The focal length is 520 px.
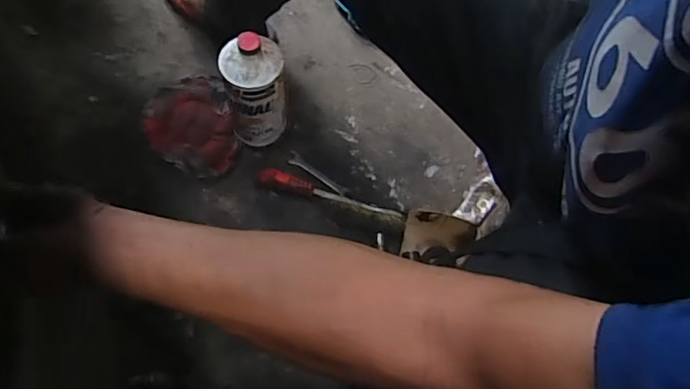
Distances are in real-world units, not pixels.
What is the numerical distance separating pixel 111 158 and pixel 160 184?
86 millimetres

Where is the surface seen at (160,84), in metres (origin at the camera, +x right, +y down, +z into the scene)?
(-0.311, -0.185, 0.849)

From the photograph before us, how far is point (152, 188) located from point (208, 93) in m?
0.192

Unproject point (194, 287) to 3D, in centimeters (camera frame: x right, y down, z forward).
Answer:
(-10.0, 6.1, 33.9)

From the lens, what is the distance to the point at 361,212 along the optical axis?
78.0 centimetres

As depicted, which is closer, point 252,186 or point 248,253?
point 248,253

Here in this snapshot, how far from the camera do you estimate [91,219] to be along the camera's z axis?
357 millimetres

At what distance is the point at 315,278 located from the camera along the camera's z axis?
32.7cm

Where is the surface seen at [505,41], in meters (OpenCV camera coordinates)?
(0.149, -0.143, 0.487)

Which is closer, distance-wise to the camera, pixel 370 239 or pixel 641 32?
pixel 641 32

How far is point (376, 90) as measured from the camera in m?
0.890

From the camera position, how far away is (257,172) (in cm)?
81.0

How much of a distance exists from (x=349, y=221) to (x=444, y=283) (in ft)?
1.507

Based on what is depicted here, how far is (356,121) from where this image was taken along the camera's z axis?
0.867 meters

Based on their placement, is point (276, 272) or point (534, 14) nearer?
point (276, 272)

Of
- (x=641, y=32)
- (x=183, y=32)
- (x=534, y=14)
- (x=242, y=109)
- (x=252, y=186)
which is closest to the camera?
(x=641, y=32)

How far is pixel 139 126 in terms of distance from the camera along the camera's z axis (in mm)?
817

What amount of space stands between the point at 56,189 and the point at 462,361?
30.8 cm

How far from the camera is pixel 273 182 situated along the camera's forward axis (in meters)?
0.808

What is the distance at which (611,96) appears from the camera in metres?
0.270

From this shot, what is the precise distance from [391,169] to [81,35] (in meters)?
0.586

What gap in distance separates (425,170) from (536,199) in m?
0.391

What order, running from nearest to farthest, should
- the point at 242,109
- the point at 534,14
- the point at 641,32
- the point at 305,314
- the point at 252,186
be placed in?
the point at 641,32, the point at 305,314, the point at 534,14, the point at 242,109, the point at 252,186
